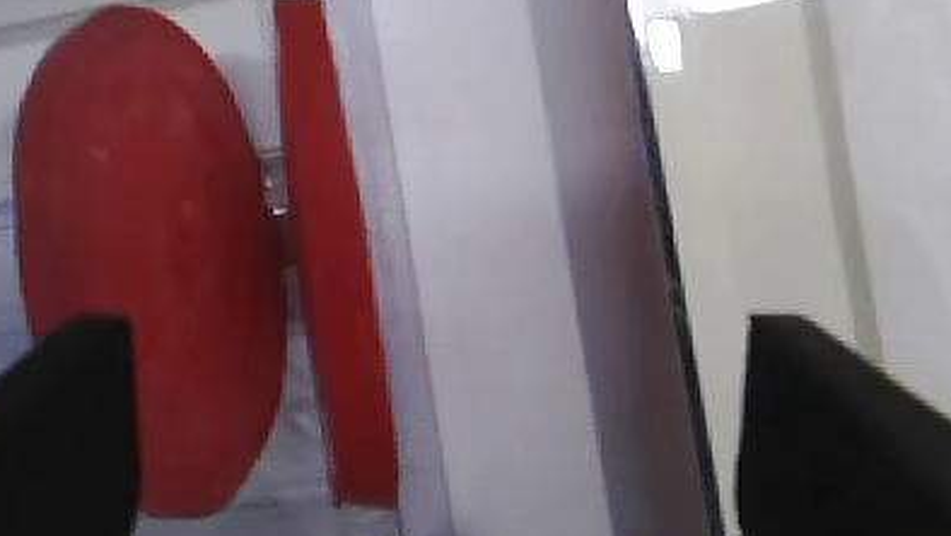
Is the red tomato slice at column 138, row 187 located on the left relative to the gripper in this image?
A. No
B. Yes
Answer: B
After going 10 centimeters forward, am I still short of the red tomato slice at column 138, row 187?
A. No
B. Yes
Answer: A
